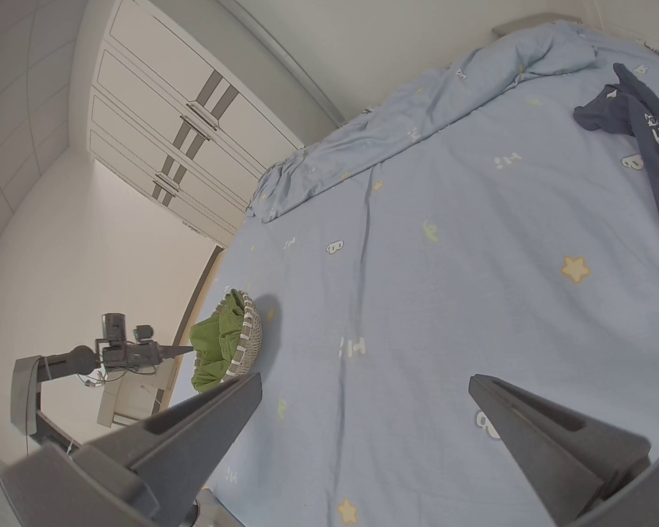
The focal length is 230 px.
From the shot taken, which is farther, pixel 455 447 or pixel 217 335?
pixel 217 335

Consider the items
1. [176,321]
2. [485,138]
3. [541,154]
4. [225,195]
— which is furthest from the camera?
[176,321]

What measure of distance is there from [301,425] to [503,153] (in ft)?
1.987

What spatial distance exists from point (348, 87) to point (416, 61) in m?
0.477

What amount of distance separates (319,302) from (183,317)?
352.9 cm

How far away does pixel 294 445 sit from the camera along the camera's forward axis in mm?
318

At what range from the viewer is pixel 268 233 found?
0.910 metres

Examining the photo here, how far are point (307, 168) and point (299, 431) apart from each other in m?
0.847

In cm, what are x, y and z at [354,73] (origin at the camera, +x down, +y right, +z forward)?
(-123.9, 12.7, 122.7)

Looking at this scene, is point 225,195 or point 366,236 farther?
point 225,195

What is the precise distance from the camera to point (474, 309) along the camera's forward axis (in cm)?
24.8

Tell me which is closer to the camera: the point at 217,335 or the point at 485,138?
the point at 485,138

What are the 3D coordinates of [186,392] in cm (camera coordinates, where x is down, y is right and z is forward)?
(44.7, -52.0, 68.7)

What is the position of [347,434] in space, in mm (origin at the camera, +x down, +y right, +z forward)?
(239, 19, 274)

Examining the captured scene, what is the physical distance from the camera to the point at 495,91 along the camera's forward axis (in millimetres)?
412

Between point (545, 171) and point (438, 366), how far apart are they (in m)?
0.349

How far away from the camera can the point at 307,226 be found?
697 mm

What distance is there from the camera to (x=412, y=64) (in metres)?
1.084

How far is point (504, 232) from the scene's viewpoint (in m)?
0.265

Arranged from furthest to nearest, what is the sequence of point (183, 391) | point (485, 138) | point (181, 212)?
point (181, 212), point (183, 391), point (485, 138)

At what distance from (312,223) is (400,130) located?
0.371m

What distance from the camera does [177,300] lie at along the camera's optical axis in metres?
3.109

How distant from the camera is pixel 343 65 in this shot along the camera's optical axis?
1.192m
